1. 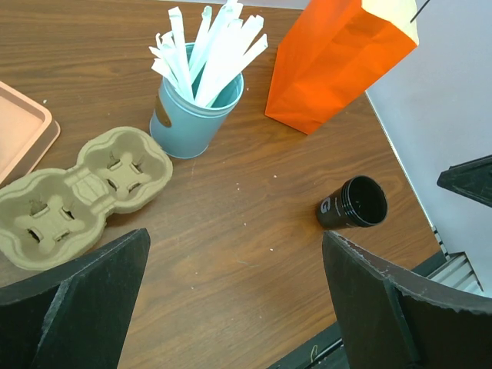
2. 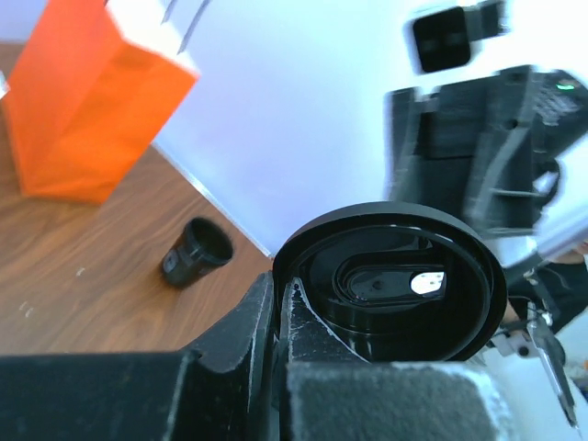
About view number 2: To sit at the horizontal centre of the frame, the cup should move right.
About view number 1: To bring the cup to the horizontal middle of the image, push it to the left.
